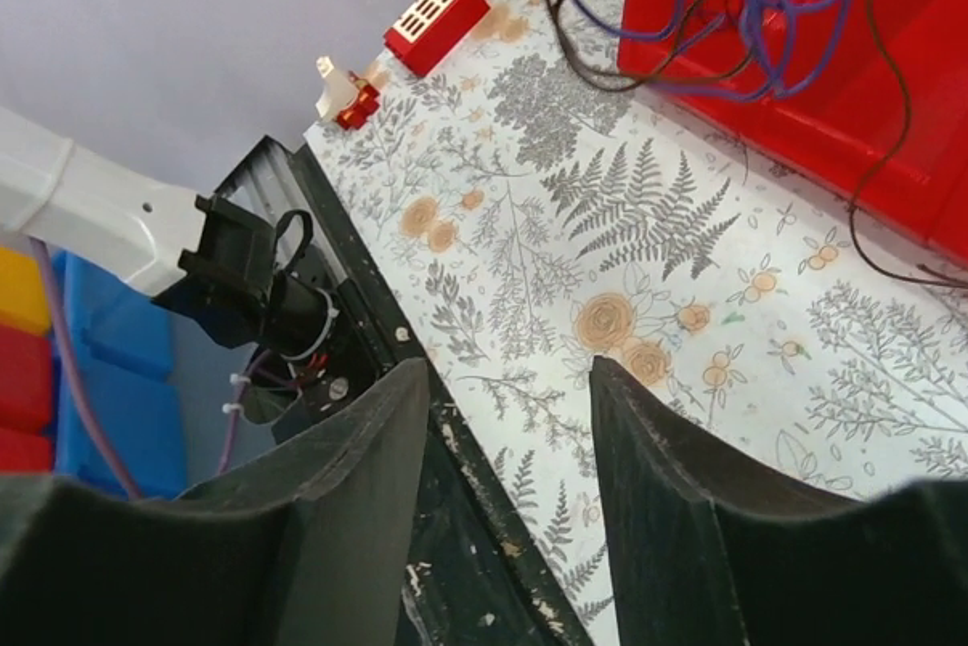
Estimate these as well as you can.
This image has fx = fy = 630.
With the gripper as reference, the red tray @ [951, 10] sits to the right.
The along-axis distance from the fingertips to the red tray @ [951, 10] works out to 27.9 cm.
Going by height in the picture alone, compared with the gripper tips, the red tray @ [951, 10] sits higher.
